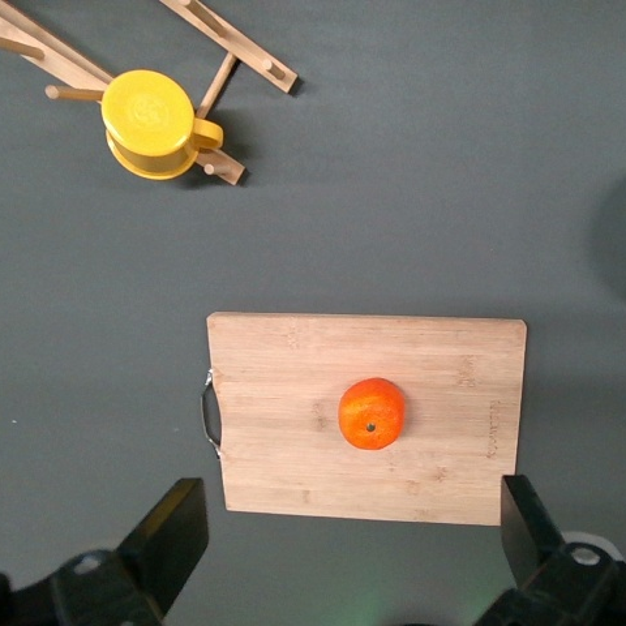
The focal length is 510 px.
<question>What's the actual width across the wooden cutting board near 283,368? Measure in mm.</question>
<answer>324</answer>
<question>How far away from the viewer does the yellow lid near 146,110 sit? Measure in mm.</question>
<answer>392</answer>
